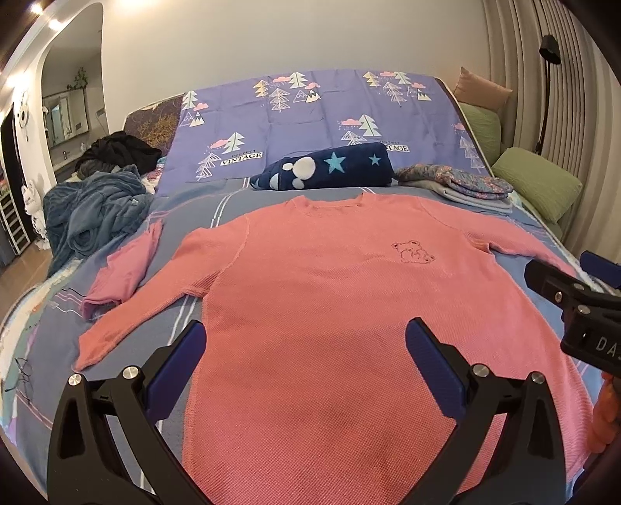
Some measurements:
Euclidean distance the pink sweater at pixel (330, 311) to the smaller pink garment at pixel (124, 268) (cm): 48.6
point (134, 293) depth (from camera) (cm): 36.9
3D dist point (233, 82) to point (134, 293) (cm): 122.1
the pink sweater at pixel (330, 311) z-depth (cm): 22.8
point (311, 192) to point (212, 281) straight line (cm): 31.0
point-to-point distance point (202, 88)–point (296, 133) (cm): 74.7
